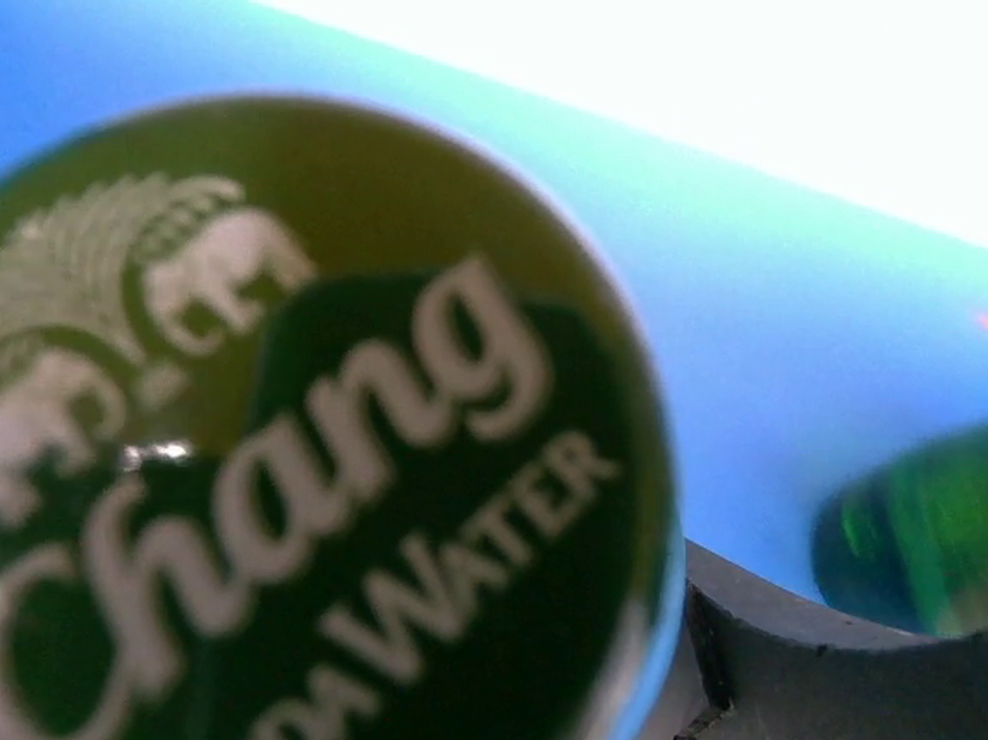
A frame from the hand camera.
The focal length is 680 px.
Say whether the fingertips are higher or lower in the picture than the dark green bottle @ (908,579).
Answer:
higher
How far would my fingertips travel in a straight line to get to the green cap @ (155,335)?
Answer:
3.5 inches
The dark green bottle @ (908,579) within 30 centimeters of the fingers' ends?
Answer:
yep
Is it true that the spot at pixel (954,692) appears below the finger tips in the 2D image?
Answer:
yep
